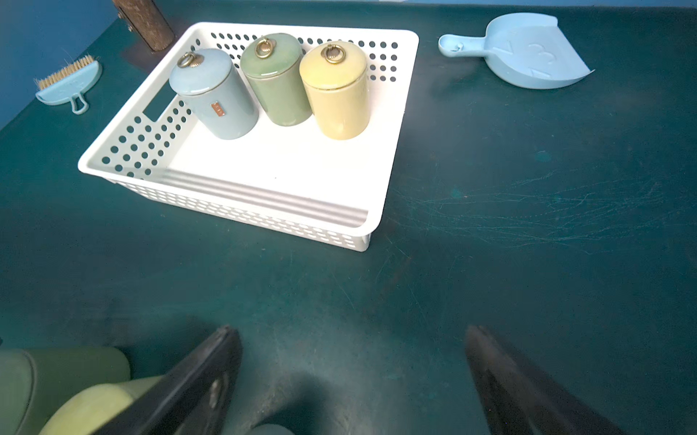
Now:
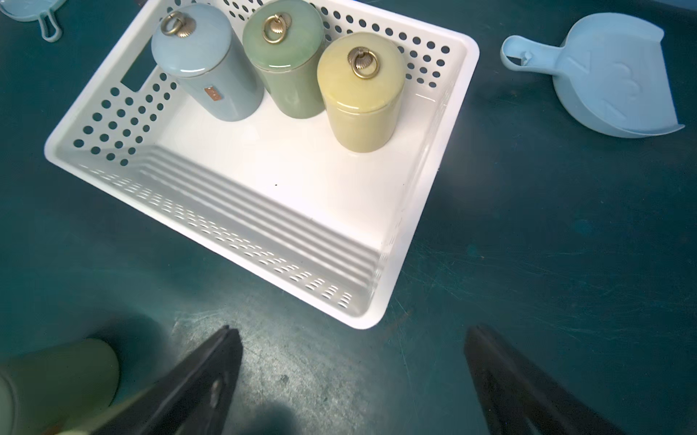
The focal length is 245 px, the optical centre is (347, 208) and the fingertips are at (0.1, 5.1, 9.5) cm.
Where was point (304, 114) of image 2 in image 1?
[292, 118]
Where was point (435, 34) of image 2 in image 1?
[384, 35]
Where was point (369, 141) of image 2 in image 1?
[349, 122]
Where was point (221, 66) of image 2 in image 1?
[224, 86]
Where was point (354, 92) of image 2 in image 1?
[330, 74]
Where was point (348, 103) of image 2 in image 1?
[326, 82]
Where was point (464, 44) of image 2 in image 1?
[406, 36]
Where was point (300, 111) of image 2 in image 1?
[290, 117]
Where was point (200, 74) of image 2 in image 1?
[207, 91]
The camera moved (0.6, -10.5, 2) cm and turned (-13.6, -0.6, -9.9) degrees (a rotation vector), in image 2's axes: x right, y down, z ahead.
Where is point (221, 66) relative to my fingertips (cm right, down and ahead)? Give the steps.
Same point in image 1: (224, 86)
Lens distortion: small
Without the rotation = (224, 86) rotated by (13.6, 0.6, 9.9) degrees = (238, -21)
Parallax in y = -21 - 66 = -87 px
Pixels from centre = -21 - 208 = -229 px
Depth = (focal length · move down - pixels from centre · move ahead) / parallax = (245 · (-10.5) - (-229) · 2) / (-87) = (-2572.5 - (-458)) / (-87) = -2114.5 / (-87) = 24.3 cm
Right of the camera ≈ -12.6 cm
Down from the camera ≈ -13.2 cm
Offset = (right, down, depth) - fingertips = (-12.6, -13.2, 24.3) - (0.1, 5.1, 9.5) = (-12.7, -18.3, 14.8) cm
Would the fingertips close on that exact spot? no
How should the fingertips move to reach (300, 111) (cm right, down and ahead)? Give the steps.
Same point in image 1: (290, 117)
Lens distortion: small
Without the rotation = (290, 117) rotated by (13.6, 0.6, 9.9) degrees = (309, 33)
Parallax in y = 33 - 111 = -78 px
Pixels from centre = 33 - 208 = -175 px
Depth = (focal length · move down - pixels from centre · move ahead) / parallax = (245 · (-10.5) - (-175) · 2) / (-78) = (-2572.5 - (-350)) / (-78) = -2222.5 / (-78) = 28.5 cm
Right of the camera ≈ -5.6 cm
Down from the camera ≈ -10.5 cm
Offset = (right, down, depth) - fingertips = (-5.6, -10.5, 28.5) - (0.1, 5.1, 9.5) = (-5.7, -15.6, 19.0) cm
Would the fingertips close on that exact spot? no
